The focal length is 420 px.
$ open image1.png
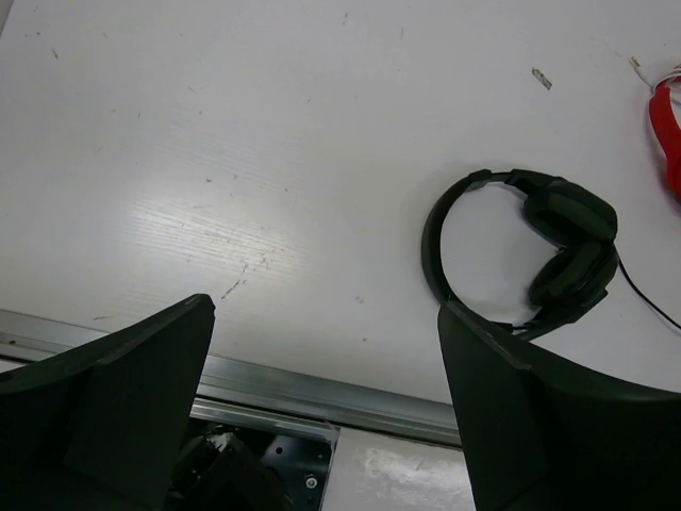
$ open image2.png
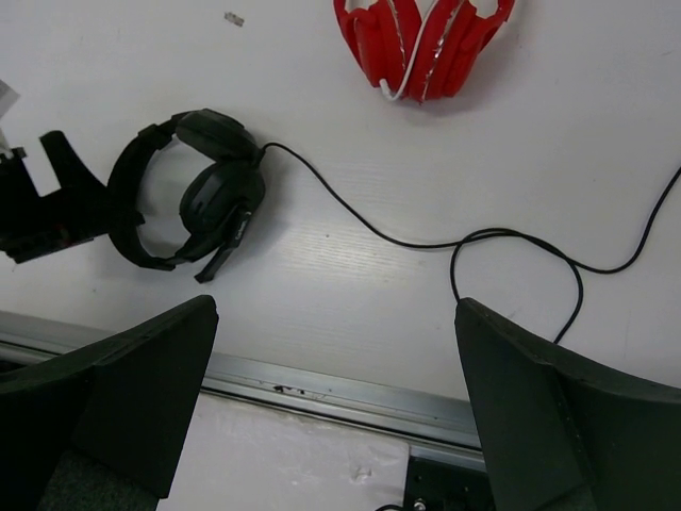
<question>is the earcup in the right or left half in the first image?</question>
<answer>right</answer>
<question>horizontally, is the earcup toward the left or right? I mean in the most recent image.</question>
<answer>left</answer>
